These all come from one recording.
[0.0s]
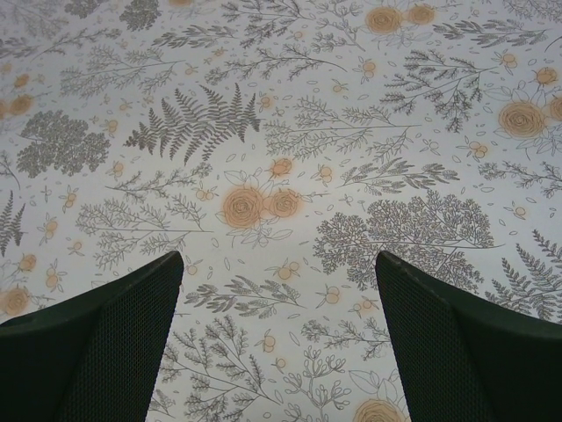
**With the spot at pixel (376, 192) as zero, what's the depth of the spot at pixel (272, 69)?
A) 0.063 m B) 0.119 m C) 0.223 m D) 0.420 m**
A) 0.063 m

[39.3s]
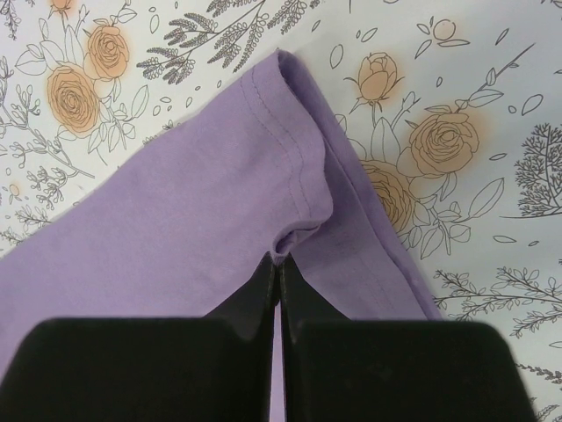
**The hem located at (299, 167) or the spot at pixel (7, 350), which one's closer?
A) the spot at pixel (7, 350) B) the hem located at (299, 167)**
B) the hem located at (299, 167)

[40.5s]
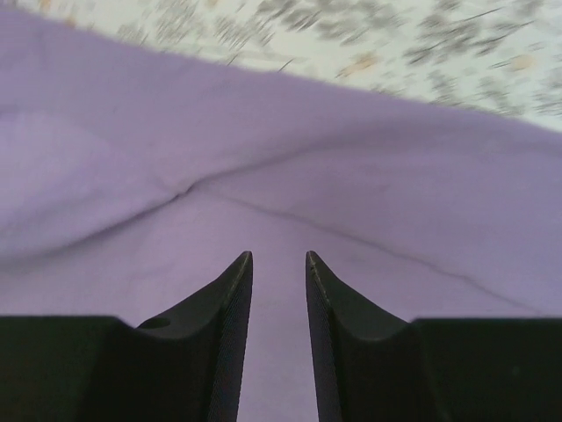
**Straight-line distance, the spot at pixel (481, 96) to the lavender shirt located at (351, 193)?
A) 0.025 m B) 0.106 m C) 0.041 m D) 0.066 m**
B) 0.106 m

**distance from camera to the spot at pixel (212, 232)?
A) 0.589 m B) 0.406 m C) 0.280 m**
C) 0.280 m

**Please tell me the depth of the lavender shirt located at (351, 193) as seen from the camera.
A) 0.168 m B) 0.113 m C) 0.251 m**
C) 0.251 m

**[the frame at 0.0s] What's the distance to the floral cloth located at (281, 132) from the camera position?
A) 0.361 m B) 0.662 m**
A) 0.361 m

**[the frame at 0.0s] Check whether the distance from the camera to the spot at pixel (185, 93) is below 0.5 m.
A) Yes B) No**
A) Yes

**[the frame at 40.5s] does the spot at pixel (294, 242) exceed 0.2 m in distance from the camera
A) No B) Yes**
B) Yes

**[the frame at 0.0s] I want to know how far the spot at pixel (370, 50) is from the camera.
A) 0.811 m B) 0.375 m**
B) 0.375 m

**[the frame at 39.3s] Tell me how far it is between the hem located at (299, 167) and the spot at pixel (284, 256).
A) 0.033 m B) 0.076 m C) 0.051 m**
C) 0.051 m

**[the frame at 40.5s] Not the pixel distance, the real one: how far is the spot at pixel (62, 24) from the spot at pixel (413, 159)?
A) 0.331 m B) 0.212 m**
A) 0.331 m

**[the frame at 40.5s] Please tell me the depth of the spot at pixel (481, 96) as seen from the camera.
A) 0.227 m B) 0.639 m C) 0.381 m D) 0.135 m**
A) 0.227 m

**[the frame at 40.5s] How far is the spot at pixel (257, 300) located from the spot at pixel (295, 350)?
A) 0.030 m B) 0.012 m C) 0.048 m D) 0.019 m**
C) 0.048 m

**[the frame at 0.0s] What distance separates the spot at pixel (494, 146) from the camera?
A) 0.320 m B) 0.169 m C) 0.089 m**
A) 0.320 m

